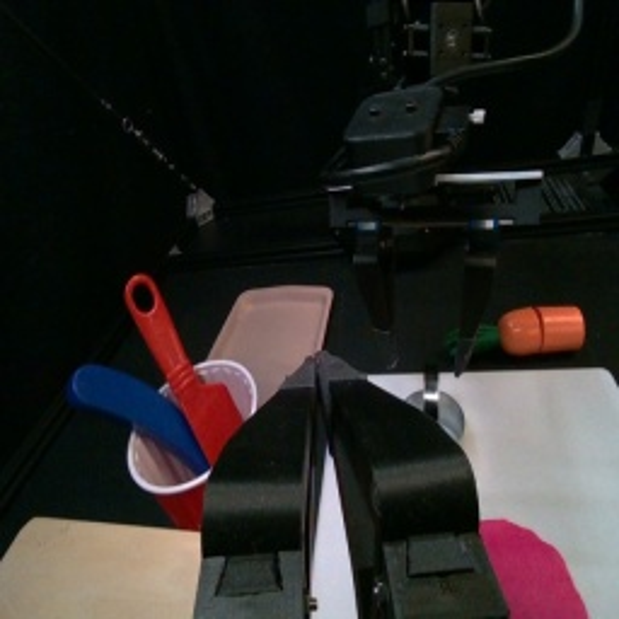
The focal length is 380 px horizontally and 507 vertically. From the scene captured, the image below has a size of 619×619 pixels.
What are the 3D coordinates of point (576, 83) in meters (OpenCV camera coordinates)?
(0.433, -0.277, 0.605)

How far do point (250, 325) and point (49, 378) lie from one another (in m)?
0.266

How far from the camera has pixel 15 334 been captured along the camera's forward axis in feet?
1.484

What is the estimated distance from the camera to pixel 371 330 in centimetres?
47.3

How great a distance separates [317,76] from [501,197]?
558mm

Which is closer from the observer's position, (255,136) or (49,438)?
(49,438)

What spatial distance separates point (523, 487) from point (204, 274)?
53.2 centimetres

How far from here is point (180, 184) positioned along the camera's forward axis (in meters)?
0.783

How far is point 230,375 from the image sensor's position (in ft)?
1.038

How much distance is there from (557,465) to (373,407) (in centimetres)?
29.4

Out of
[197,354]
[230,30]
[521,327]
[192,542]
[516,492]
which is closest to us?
[192,542]

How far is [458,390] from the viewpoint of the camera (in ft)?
1.250

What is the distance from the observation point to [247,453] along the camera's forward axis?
8.1 cm

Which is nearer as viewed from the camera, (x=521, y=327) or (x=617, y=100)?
(x=521, y=327)

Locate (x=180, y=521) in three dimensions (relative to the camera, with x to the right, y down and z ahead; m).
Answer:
(-0.089, 0.108, 0.258)

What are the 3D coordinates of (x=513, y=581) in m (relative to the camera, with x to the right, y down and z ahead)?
(0.141, 0.140, 0.257)

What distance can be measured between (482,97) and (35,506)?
2.546ft

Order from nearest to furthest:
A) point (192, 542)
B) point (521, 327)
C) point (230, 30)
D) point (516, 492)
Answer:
point (192, 542)
point (516, 492)
point (521, 327)
point (230, 30)

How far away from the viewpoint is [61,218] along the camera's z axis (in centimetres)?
51.9

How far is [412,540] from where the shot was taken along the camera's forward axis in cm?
7.1

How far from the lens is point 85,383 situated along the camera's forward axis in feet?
0.843

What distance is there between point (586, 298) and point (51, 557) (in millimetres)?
531

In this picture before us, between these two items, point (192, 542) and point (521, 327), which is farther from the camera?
point (521, 327)
